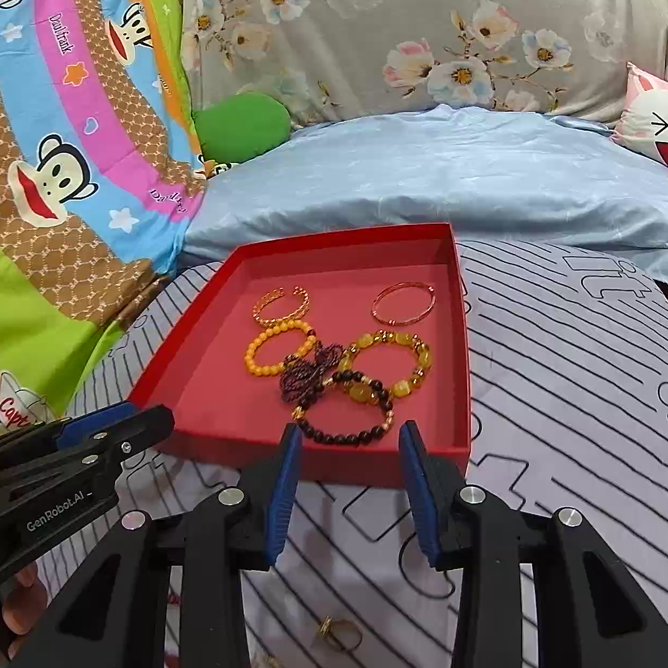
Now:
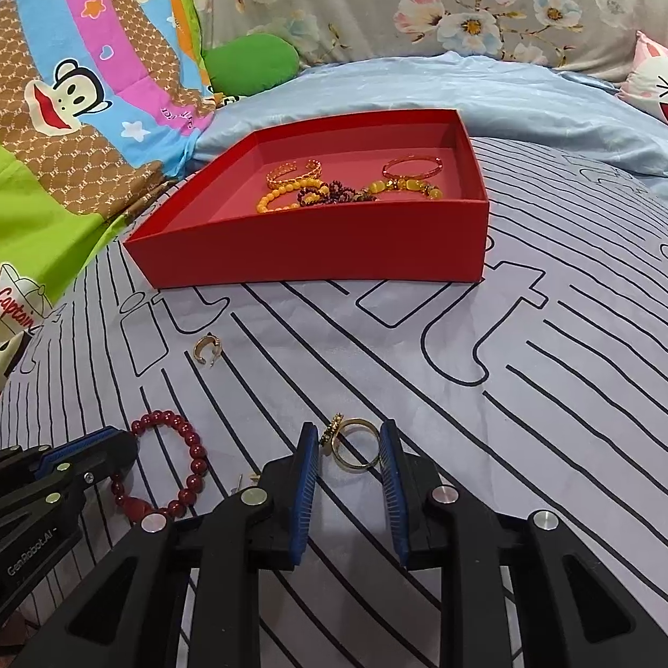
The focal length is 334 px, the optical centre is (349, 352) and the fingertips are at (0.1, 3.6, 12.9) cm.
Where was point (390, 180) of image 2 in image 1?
[379, 329]
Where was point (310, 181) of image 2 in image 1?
[297, 323]
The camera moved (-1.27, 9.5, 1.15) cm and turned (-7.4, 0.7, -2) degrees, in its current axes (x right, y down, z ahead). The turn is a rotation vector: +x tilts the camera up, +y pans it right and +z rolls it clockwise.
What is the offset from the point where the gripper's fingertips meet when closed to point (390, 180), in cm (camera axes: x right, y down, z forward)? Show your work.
Same point in image 1: (379, 329)
Lens distortion: too large to triangulate
Depth by eye ≈ 25.3 cm
Right of the camera ≈ 3.4 cm
Down from the camera ≈ -14.4 cm
From the fingertips = (right, down, depth) - fingertips = (3.4, -14.4, 25.3) - (0.1, 3.6, 12.9) = (3.3, -18.0, 12.4) cm
If I closed now, would that point be between the fingertips? no
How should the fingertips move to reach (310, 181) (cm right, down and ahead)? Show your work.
Same point in image 1: (297, 323)
Lens distortion: too large to triangulate
Depth by eye ≈ 28.5 cm
Right of the camera ≈ -3.8 cm
Down from the camera ≈ -16.1 cm
From the fingertips = (right, down, depth) - fingertips = (-3.8, -16.1, 28.5) - (0.1, 3.6, 12.9) = (-3.9, -19.7, 15.6) cm
If I closed now, would that point be between the fingertips? no
